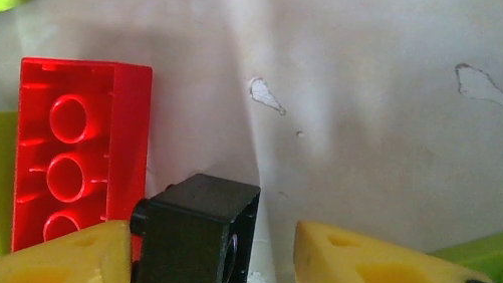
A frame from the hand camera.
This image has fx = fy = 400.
Operator: Drawing a vertical divider line midway between the black brick at [191, 223] and the red brick at [74, 148], which side of it is the black brick at [191, 223] on, right or left?
Robot: Right
Operator: To check whether a tray fits between them, you run a ruler from the red brick at [74, 148] toward the black brick at [191, 223]. Which way in the picture does it point, right or left?
Robot: Right
